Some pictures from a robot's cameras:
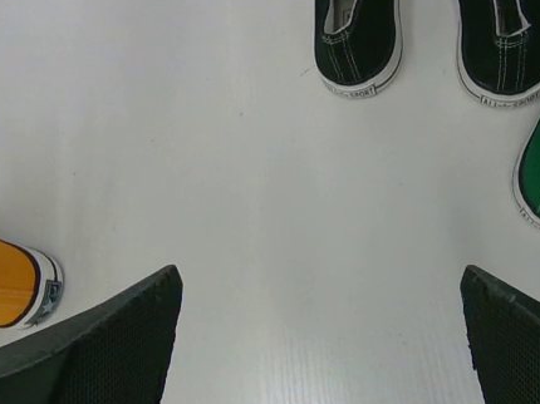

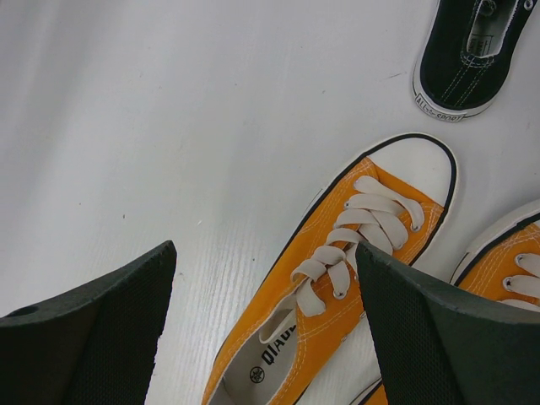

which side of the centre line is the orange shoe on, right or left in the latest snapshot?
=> right
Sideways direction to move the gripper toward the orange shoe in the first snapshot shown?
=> left
